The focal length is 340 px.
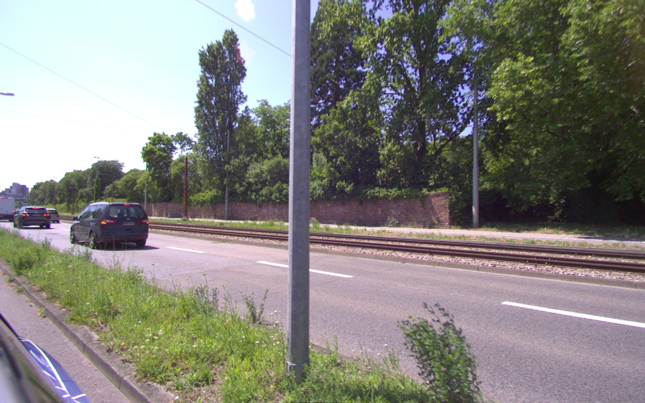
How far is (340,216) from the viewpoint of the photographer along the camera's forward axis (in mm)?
27762

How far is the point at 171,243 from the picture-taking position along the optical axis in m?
17.0

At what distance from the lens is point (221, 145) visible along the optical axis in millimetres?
39818

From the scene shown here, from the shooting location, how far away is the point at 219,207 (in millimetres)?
41122

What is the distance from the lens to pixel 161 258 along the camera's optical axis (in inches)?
432

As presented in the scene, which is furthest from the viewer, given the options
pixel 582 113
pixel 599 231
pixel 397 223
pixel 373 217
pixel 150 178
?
pixel 150 178

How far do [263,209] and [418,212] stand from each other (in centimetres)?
1743

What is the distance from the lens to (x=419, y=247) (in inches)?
550

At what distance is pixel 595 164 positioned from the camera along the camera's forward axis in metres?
18.4

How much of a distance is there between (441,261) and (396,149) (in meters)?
14.5

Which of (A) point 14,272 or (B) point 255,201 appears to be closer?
(A) point 14,272

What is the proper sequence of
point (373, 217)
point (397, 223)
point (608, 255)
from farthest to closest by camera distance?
point (373, 217) → point (397, 223) → point (608, 255)

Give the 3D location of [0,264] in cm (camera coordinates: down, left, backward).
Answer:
(163, 826, -873)

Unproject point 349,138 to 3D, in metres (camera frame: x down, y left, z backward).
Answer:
(-4.88, -2.59, -27.23)

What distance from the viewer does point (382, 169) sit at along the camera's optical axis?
87.2ft

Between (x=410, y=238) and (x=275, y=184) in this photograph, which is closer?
(x=410, y=238)

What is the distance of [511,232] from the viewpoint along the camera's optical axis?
1926 cm

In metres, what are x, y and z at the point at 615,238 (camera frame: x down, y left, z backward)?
(1.74, -13.83, -15.56)

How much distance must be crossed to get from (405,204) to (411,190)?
1085mm

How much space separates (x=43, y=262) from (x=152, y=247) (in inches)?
194

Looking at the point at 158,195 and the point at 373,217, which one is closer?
the point at 373,217

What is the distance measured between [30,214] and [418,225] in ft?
89.5

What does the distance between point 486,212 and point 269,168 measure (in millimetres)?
20122
